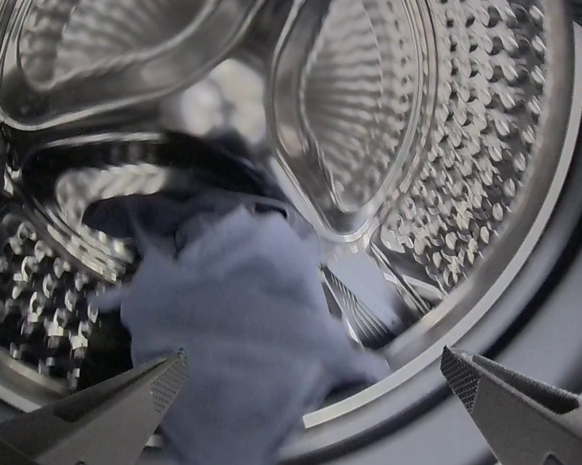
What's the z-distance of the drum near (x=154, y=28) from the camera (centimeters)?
18.7 cm
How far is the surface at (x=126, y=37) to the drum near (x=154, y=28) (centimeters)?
2.7 cm
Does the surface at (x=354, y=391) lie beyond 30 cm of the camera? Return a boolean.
false
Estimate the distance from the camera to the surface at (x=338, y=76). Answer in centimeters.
26.8 cm
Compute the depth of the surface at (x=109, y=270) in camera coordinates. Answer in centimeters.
28.4 cm
